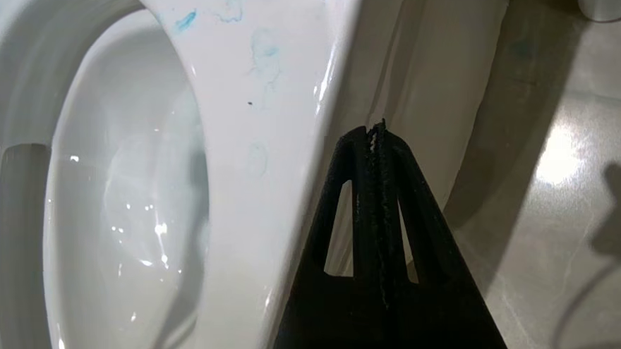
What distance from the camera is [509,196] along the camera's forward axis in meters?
0.543

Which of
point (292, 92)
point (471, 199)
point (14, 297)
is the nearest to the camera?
point (292, 92)

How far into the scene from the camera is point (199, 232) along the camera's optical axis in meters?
0.462

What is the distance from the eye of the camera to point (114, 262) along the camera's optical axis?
18.61 inches

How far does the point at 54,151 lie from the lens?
0.441 metres

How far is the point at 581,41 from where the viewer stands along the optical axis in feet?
1.627

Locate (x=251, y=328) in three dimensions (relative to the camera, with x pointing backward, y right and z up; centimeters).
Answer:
(-21.8, -2.8, -7.3)

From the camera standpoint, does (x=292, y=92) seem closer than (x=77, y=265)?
Yes

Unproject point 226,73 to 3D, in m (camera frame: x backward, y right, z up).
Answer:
(-0.217, -0.039, 0.048)

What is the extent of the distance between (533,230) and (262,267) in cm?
42.6

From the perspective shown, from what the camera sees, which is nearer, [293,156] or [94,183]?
[293,156]

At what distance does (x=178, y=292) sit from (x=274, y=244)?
11.57 inches

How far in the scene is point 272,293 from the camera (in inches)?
8.29

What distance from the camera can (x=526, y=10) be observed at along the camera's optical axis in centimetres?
52.8

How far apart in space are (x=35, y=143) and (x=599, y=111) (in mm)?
579

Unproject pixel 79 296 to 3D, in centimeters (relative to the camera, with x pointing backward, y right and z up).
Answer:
(-45.4, -22.6, -11.9)

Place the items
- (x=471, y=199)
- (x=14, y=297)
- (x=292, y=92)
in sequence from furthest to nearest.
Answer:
(x=471, y=199), (x=14, y=297), (x=292, y=92)

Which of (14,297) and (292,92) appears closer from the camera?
(292,92)

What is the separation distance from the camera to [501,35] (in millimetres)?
543

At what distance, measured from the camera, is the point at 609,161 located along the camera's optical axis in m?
0.483

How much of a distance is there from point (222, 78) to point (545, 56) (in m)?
0.444

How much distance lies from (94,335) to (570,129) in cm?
54.8

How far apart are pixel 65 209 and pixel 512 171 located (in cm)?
49.3
